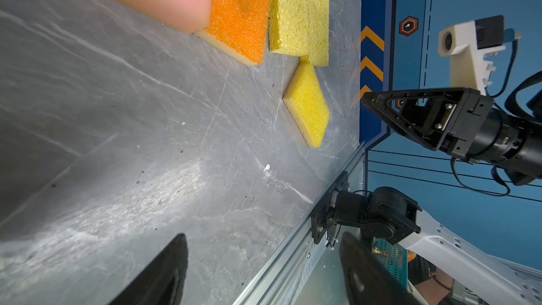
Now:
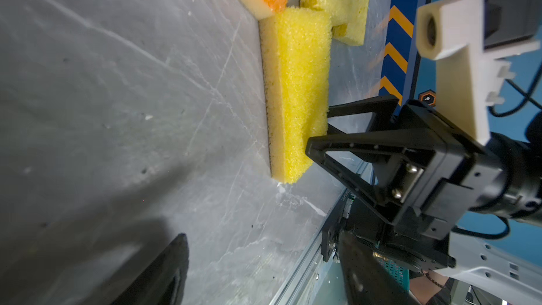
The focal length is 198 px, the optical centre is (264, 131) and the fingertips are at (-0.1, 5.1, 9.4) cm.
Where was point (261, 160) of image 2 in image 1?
[249, 151]
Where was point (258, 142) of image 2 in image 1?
[246, 139]
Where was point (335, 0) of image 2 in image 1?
[295, 41]
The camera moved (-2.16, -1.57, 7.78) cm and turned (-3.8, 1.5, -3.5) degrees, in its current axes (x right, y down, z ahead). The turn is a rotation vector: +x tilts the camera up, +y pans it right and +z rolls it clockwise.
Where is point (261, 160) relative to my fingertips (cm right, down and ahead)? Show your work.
Match in image 1: (249, 151)
Lens distortion: small
Corrected for the turn = (249, 151) rotated by (3.8, -1.5, 3.5) degrees = (243, 137)
Shift in y = 137 - 160 = -23 px
Pixels from centre = 137 - 131 = 6 px
Depth = (focal length * move down - pixels from centre * move ahead) / shift = (198 * (-1.57) - 6 * 7.78) / (-23) = (-310.86 - 46.68) / (-23) = -357.54 / (-23) = 15.5 cm
Right of the camera ≈ -0.2 cm
Down from the camera ≈ 2.1 cm
Offset = (right, down, depth) - fingertips = (-0.2, 2.1, 15.5) - (-0.1, 5.1, 9.4) = (-0.1, -3.0, 6.1) cm
Between the fingers? no
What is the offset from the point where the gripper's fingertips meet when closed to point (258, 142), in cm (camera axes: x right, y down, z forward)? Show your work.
Match in image 1: (246, 139)
Lens distortion: small
Corrected for the turn = (246, 139) rotated by (3.8, -1.5, 3.5) degrees = (241, 125)
Shift in x = 241 - 258 = -17 px
Pixels from centre = 241 - 264 = -23 px
Depth = (focal length * move right - pixels from centre * move ahead) / shift = (198 * (-2.16) - (-23) * 7.78) / (-17) = (-427.68 - (-178.94)) / (-17) = -248.74 / (-17) = 14.6 cm
Right of the camera = (x - centre x) * depth / focal length = (258 - 264) * 14.6 / 198 = -0.4 cm
Down from the camera = (y - centre y) * depth / focal length = (142 - 131) * 14.6 / 198 = 0.8 cm
Offset = (right, down, depth) - fingertips = (-0.4, 0.8, 14.6) - (-0.1, 5.1, 9.4) = (-0.3, -4.3, 5.2) cm
Between the fingers? no
